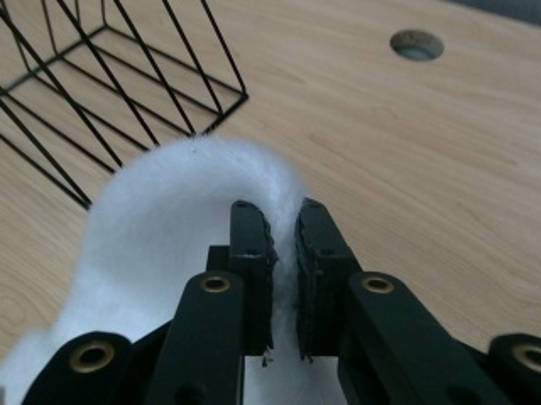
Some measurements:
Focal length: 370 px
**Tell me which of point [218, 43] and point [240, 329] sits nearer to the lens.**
point [240, 329]

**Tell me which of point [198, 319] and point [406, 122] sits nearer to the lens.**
point [198, 319]

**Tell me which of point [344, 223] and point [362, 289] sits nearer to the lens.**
point [362, 289]

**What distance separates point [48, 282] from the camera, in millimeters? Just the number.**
225

